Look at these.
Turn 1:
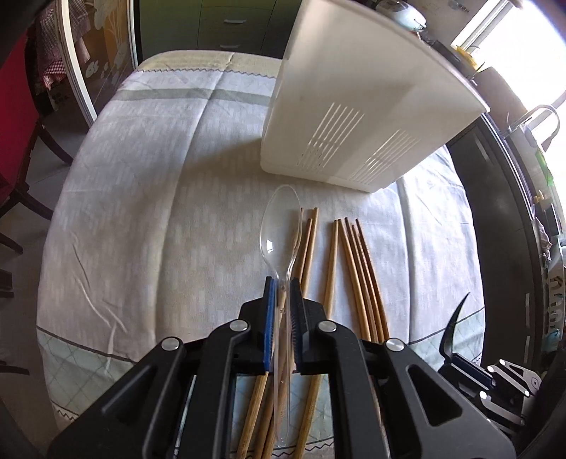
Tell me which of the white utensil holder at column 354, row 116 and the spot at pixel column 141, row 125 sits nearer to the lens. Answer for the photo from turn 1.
The white utensil holder at column 354, row 116.

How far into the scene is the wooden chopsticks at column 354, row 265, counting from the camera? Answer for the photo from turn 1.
Roughly 7.2 inches.

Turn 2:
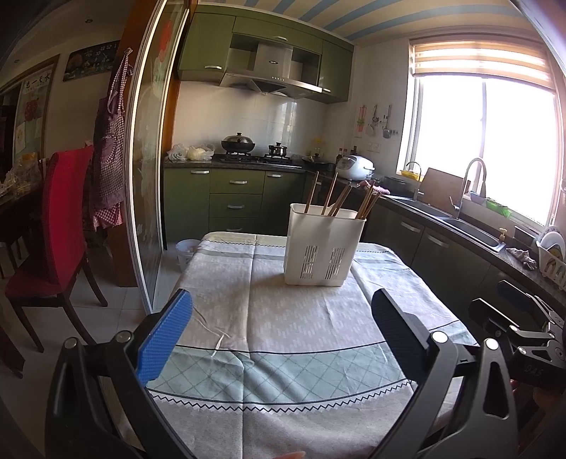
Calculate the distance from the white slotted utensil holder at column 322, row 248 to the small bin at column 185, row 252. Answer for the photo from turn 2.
Roughly 52.7 inches.

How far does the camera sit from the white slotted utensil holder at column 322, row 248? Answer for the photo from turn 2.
Roughly 16.1 inches.

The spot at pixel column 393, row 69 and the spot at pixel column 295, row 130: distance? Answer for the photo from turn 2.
Roughly 51.9 inches.

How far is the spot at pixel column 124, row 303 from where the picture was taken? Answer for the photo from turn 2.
Roughly 42.7 inches.

